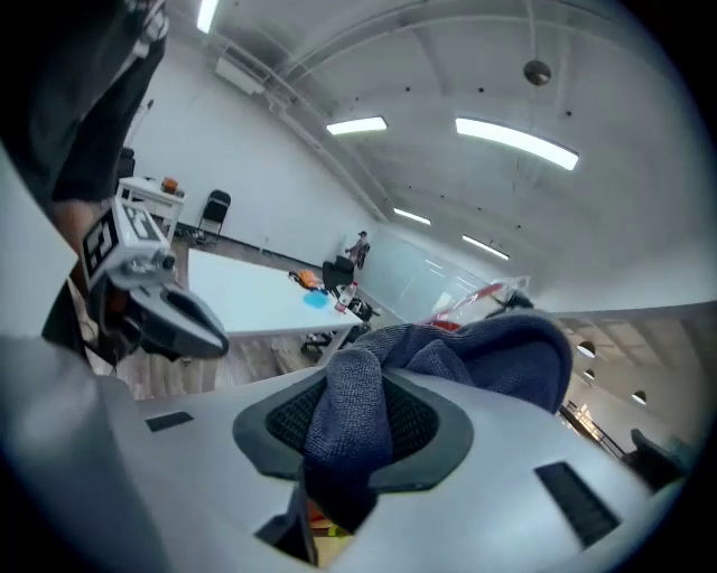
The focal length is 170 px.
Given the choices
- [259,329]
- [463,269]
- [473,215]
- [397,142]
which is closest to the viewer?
[259,329]

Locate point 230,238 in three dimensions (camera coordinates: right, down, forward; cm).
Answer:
(-288.6, -104.6, 330.3)

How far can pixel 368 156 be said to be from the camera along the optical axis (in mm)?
3986

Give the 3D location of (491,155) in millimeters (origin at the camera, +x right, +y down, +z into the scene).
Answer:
(2302, -2205, 1986)

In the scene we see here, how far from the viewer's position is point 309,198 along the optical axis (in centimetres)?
412.8

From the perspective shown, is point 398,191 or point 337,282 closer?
point 337,282

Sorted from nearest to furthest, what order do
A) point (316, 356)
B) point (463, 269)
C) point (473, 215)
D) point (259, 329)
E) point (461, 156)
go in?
1. point (259, 329)
2. point (316, 356)
3. point (461, 156)
4. point (473, 215)
5. point (463, 269)

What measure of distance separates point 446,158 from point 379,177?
91.92 inches

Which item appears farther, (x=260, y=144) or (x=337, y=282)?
(x=260, y=144)

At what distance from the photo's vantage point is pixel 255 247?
12.605ft

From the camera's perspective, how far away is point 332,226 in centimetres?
506.9

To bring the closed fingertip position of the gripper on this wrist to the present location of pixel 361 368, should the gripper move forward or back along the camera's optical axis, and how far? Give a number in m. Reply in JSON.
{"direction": "back", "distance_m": 0.029}

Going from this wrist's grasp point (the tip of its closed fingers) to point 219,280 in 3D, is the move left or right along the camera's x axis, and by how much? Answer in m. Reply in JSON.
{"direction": "left", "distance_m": 0.585}

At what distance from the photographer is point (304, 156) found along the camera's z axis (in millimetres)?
3398

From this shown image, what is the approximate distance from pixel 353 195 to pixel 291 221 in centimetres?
213.3

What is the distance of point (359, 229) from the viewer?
5.896 m

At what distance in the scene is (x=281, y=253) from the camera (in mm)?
4430

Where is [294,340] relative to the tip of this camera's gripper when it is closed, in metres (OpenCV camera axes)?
(-0.673, 0.570, 1.645)

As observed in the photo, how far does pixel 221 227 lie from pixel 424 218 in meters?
5.031

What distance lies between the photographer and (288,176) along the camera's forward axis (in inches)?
135.99

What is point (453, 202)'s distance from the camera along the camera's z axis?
4134 mm

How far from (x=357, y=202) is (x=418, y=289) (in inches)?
136.85

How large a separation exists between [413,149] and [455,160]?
3.052 feet

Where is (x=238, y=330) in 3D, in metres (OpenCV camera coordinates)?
(-0.364, 0.144, 0.453)

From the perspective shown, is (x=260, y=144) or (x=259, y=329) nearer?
(x=259, y=329)

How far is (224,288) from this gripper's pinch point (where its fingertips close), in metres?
0.722

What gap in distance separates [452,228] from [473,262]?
1.295 m
